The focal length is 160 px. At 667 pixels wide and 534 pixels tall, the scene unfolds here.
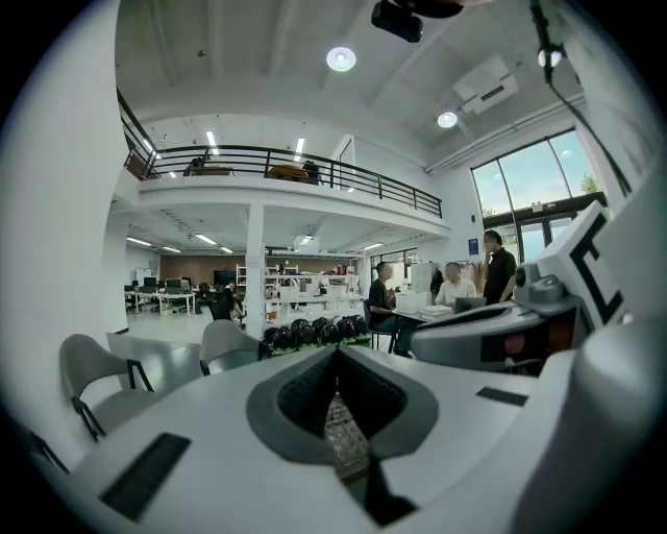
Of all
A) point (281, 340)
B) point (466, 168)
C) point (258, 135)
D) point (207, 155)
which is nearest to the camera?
point (281, 340)

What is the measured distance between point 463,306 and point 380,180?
3622 millimetres

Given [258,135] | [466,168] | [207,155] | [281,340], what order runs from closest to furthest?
1. [281,340]
2. [207,155]
3. [466,168]
4. [258,135]

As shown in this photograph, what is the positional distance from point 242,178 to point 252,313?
90.18 inches

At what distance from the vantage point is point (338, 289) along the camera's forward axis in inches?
117.75

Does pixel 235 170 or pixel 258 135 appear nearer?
pixel 235 170

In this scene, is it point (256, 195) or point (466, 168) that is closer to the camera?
point (256, 195)

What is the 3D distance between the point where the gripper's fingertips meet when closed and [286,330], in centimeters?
225.3

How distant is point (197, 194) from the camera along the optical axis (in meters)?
2.073

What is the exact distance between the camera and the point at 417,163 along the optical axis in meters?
4.359

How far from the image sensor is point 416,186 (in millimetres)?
4381

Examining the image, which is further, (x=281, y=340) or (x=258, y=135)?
(x=258, y=135)

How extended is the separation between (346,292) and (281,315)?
1.415m

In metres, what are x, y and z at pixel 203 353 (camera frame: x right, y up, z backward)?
(-0.835, -0.563, -0.768)

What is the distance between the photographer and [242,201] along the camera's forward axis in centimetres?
235.1

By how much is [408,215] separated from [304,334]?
11.312ft

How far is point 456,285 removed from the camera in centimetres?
177.6

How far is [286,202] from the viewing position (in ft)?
8.550

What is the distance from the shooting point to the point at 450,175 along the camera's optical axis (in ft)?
13.132

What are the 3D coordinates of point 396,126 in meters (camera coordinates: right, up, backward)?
(2.023, 4.446, -3.807)

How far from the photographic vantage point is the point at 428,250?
502.8cm

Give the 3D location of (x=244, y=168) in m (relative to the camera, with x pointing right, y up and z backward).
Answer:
(-1.870, 2.073, -2.747)

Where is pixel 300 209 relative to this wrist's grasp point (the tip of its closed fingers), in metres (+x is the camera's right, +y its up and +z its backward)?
(-0.594, 1.096, -2.621)

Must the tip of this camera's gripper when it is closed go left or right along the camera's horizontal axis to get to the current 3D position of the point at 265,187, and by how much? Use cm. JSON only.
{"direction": "left", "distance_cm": 116.6}

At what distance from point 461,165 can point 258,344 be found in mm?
6427

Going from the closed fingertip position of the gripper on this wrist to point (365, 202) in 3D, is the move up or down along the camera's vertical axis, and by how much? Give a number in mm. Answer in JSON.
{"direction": "up", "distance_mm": 1363}

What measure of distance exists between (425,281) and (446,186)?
128.79 inches
